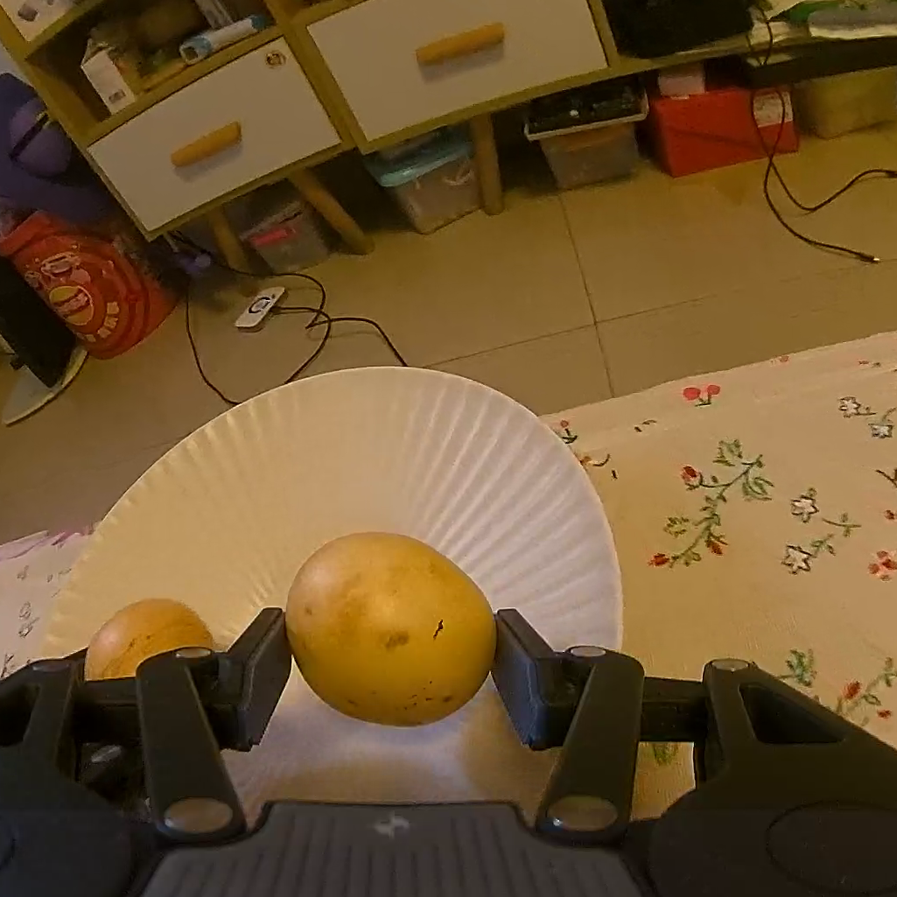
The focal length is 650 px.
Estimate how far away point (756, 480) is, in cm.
18.8
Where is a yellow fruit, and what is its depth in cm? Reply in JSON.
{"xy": [392, 635], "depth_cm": 11.9}
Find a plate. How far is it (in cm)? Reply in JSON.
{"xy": [436, 458], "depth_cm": 21.9}
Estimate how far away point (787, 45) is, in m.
0.615
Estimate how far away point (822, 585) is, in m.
0.158
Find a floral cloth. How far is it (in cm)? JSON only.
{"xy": [873, 521], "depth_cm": 16.0}
